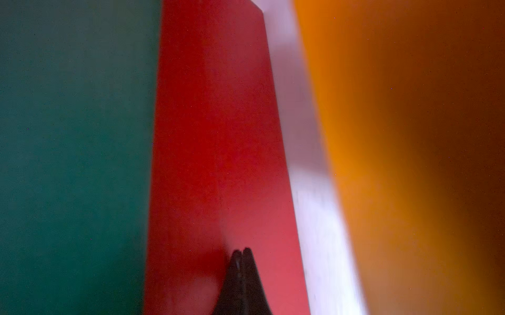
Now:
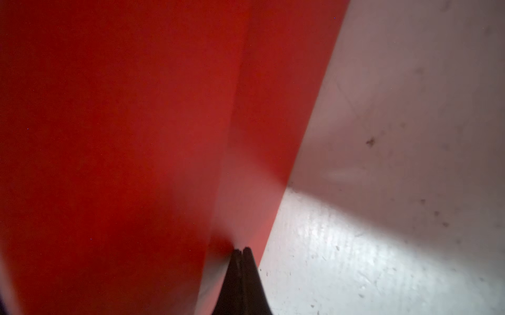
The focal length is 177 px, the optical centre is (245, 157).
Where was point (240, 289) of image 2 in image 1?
on the gripper
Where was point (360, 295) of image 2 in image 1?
out of view
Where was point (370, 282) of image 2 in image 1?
out of view
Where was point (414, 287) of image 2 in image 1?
out of view
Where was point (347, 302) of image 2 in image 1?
out of view
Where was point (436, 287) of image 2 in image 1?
out of view
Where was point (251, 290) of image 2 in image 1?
on the gripper
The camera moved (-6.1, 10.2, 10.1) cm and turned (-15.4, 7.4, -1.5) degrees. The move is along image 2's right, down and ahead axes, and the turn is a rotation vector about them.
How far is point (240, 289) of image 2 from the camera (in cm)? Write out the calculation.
Same point in image 1: it moves with the camera, so can't triangulate
Depth ≈ 6.7 cm
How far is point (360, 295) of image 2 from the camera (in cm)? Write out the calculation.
Same point in image 1: out of view, so can't triangulate
Depth ≈ 10.5 cm
